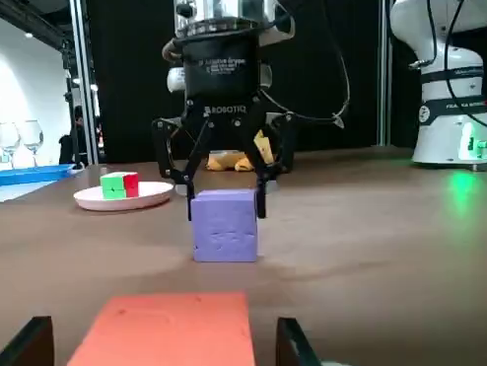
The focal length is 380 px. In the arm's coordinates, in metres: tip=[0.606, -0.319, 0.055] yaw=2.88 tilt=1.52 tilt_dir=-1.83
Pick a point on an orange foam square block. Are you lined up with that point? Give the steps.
Orange foam square block: pixel (162, 361)
Where the gripper would land if lowered straight down: (166, 322)
Gap right in the picture: about 0.001 m
Gap up in the picture: about -0.036 m
Picture right, in the arm's axes = (cos(yaw), sin(yaw)) = (cos(2.88), sin(2.88)) = (-0.966, 0.259)
Picture up, in the arm's axes = (-sin(yaw), cos(yaw)) = (-0.259, -0.966)
Move = gap right * picture right + gap up * picture up = 0.001 * (-0.966, 0.259) + (-0.036) * (-0.259, -0.966) = (0.008, 0.035) m
Target = tip + move = (0.606, -0.319) + (0.008, 0.035) = (0.614, -0.284) m
Length of the move = sqrt(0.008^2 + 0.035^2) = 0.036 m
Lined up (within 0.02 m)? 0.036 >= 0.02, so no
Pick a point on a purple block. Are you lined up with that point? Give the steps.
Purple block: pixel (223, 213)
Where the gripper would land if lowered straight down: (166, 322)
Gap right in the picture: about 0.039 m
Gap up in the picture: about 0.207 m
Picture right, in the arm's axes = (cos(yaw), sin(yaw)) = (cos(2.88), sin(2.88)) = (-0.966, 0.259)
Picture up, in the arm's axes = (-sin(yaw), cos(yaw)) = (-0.259, -0.966)
Move = gap right * picture right + gap up * picture up = 0.039 * (-0.966, 0.259) + 0.207 * (-0.259, -0.966) = (-0.091, -0.190) m
Target = tip + move = (0.606, -0.319) + (-0.091, -0.190) = (0.515, -0.509) m
Length of the move = sqrt((-0.091)^2 + (-0.190)^2) = 0.211 m
Lined up (within 0.02 m)? 0.211 >= 0.02, so no
